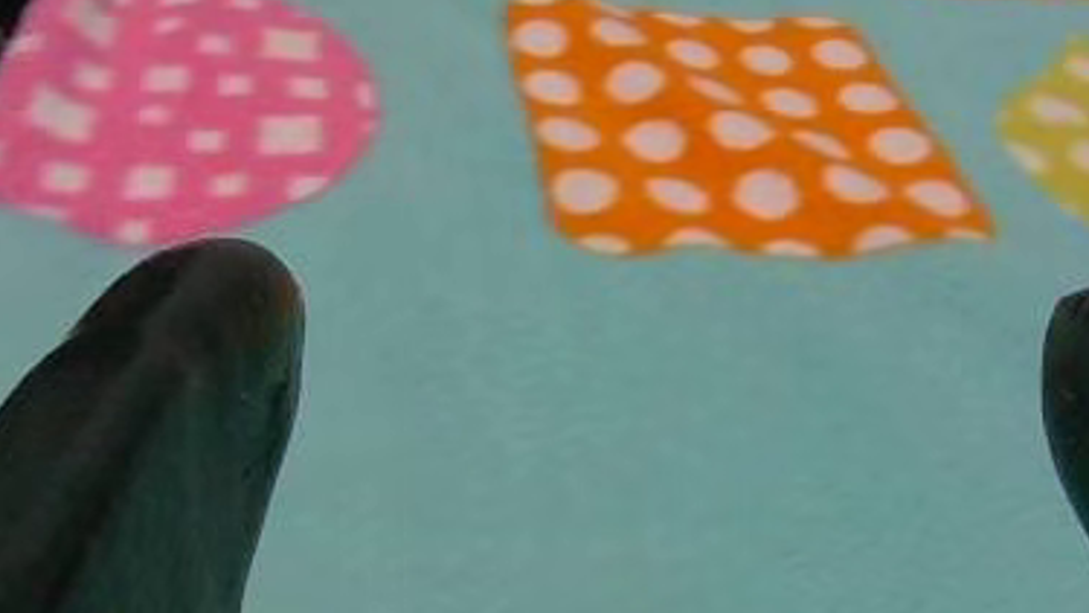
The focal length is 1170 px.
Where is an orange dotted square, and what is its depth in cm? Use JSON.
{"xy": [683, 132], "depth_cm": 37.8}
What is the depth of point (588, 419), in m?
0.280
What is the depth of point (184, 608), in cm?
7.6
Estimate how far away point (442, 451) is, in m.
0.268
